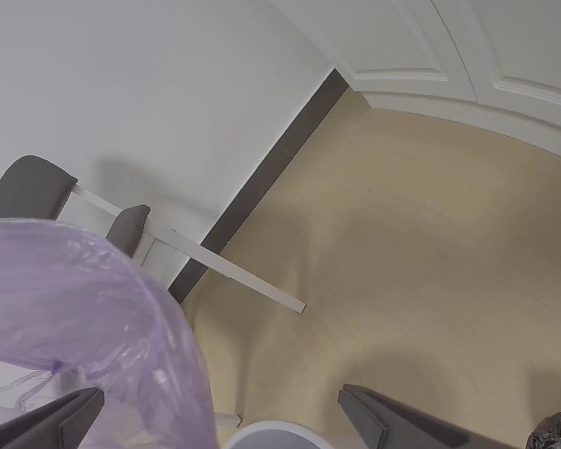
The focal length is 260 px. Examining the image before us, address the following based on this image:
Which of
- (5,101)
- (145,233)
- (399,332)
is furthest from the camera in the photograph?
(5,101)

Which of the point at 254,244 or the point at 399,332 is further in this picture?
the point at 254,244

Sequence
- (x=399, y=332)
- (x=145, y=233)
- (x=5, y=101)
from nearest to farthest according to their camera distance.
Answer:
(x=145, y=233), (x=399, y=332), (x=5, y=101)

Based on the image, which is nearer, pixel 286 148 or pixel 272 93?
pixel 272 93

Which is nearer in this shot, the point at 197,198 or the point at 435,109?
the point at 435,109

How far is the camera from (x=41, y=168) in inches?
19.37

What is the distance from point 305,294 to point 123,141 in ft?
2.377

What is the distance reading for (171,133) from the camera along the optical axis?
0.778 meters

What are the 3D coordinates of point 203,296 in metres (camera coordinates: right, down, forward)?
(-0.293, 0.278, 0.931)

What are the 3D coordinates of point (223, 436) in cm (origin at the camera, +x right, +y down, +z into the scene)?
(-12.0, 54.2, 51.0)

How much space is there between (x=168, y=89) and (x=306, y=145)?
1.708 ft

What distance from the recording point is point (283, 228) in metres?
0.814

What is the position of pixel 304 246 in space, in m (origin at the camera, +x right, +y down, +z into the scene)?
(0.068, 0.058, 0.714)

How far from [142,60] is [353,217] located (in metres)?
0.761

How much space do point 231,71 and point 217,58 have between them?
60 millimetres

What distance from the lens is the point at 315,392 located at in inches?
18.03

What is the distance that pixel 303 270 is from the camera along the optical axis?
67.3 cm

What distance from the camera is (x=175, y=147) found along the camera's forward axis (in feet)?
2.622

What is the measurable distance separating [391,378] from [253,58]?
0.942m

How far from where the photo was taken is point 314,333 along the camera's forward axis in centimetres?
54.3

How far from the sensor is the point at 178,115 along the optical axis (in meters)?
0.765

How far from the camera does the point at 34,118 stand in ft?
1.805

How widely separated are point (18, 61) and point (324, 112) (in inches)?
41.86
